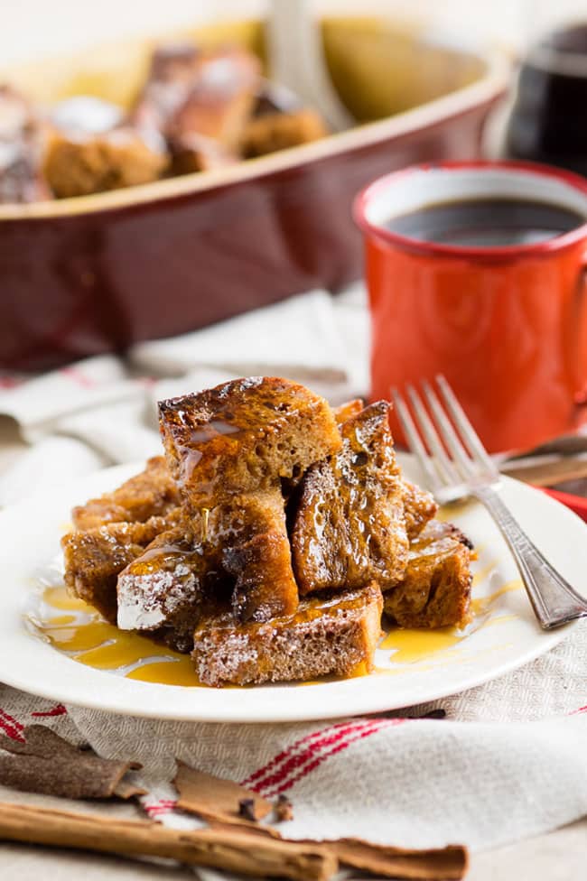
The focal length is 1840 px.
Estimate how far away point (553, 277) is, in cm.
69.1
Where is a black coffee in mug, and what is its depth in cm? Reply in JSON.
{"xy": [486, 223], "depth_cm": 74.6}
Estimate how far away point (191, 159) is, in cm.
87.9
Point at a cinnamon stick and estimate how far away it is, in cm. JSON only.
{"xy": [218, 797], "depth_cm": 52.3}
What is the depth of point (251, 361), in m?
0.823
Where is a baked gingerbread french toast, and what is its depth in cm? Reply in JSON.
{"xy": [268, 536], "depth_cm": 53.8}
